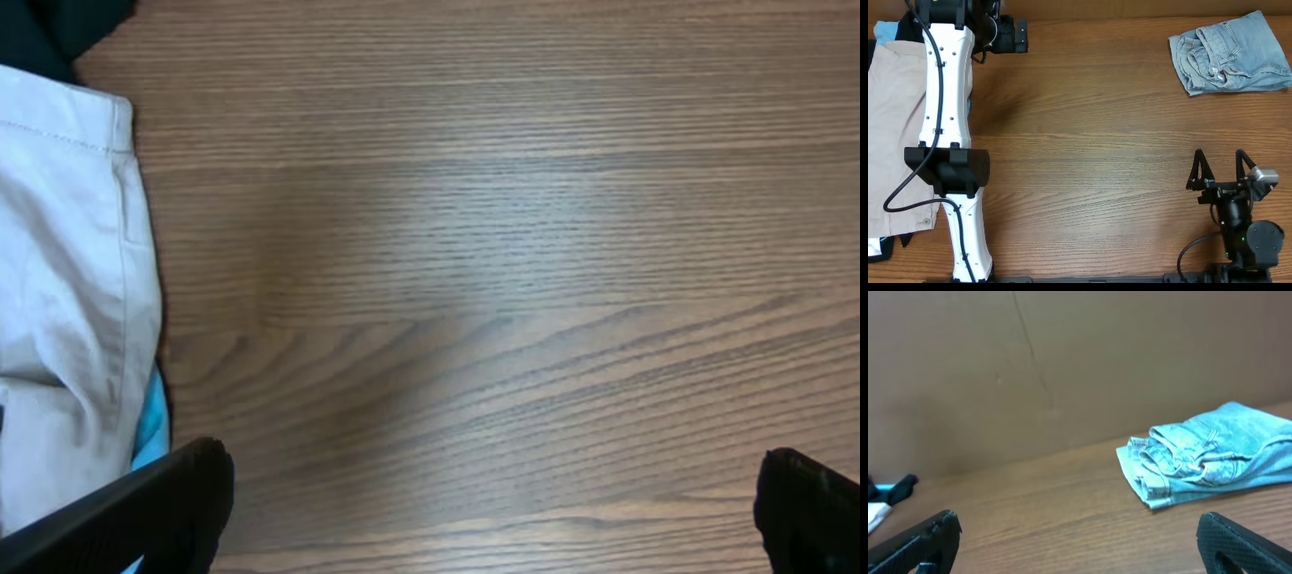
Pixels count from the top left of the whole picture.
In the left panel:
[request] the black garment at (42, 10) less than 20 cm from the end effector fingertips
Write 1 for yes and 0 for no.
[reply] 0
